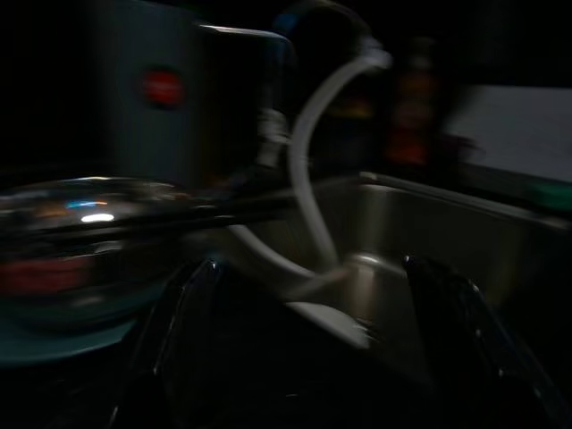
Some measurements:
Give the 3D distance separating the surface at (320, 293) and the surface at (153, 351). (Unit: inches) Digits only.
24.8
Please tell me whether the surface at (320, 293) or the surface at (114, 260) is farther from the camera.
surface at (320, 293)
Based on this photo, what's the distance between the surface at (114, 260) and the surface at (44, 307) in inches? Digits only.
2.0
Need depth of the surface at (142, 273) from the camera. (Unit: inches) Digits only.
9.5
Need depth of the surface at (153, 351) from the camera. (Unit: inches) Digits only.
2.7
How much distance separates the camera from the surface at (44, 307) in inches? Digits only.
8.7
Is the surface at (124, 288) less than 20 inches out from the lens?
Yes.
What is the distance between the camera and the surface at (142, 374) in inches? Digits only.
2.5
